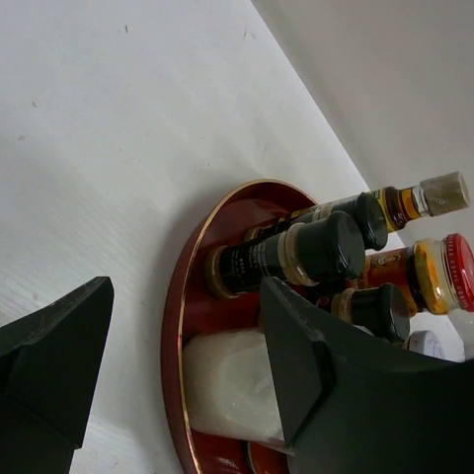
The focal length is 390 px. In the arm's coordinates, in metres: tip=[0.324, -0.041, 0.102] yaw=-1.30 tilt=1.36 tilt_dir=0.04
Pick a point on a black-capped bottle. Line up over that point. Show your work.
Black-capped bottle: at (283, 259)
Where the gripper would land: (69, 315)
Offset right in the image ≈ 0.096 m
Offset up in the image ≈ 0.038 m
Image right, in the arm's axes = (cos(yaw), sin(yaw)) = (cos(-1.30), sin(-1.30)) = (0.267, -0.964)
Image up, in the arm's axes = (-sin(yaw), cos(yaw)) = (0.964, 0.267)
Move = offset right × image right + offset up × image up = 0.096 × (0.267, -0.964) + 0.038 × (0.964, 0.267) = (0.062, -0.082) m
New position = tip + move = (0.324, -0.041) + (0.062, -0.082) = (0.386, -0.123) m
Length of the move = √(0.062² + (-0.082)²) = 0.103 m
Lined up before moving (within 0.02 m)? 0.103 ≥ 0.02, so no
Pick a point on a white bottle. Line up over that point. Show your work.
White bottle: at (229, 384)
Where the gripper would land: (69, 315)
Offset right in the image ≈ 0.079 m
Offset up in the image ≈ -0.034 m
Image right, in the arm's axes = (cos(yaw), sin(yaw)) = (cos(-1.30), sin(-1.30)) = (0.267, -0.964)
Image up, in the arm's axes = (-sin(yaw), cos(yaw)) = (0.964, 0.267)
Move = offset right × image right + offset up × image up = 0.079 × (0.267, -0.964) + (-0.034) × (0.964, 0.267) = (-0.012, -0.085) m
New position = tip + move = (0.324, -0.041) + (-0.012, -0.085) = (0.312, -0.126) m
Length of the move = √((-0.012)² + (-0.085)²) = 0.086 m
Lined up before moving (within 0.02 m)? 0.086 ≥ 0.02, so no
